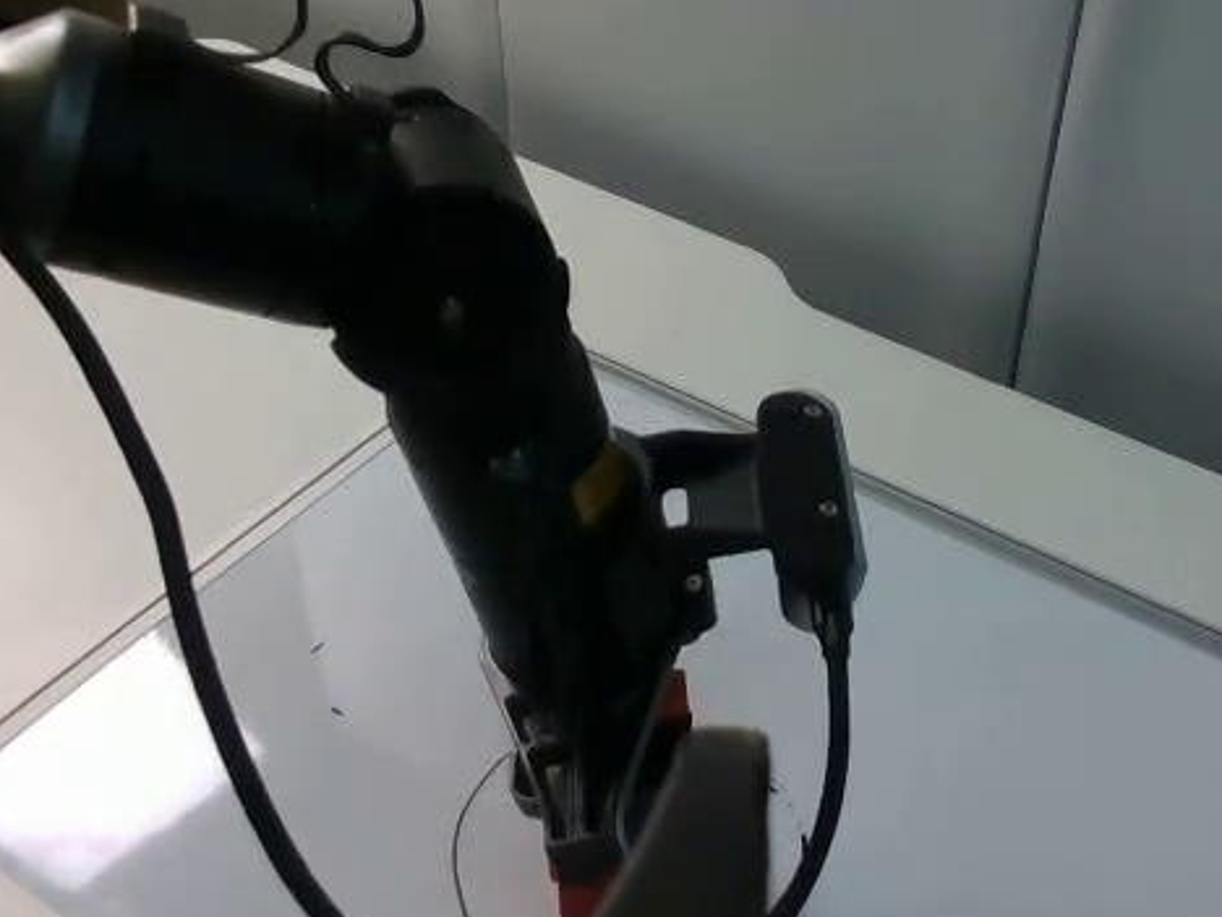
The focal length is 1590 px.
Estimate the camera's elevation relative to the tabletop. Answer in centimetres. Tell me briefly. It's 50.8 centimeters up.
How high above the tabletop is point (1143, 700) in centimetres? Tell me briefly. It's 0.0 centimeters up.
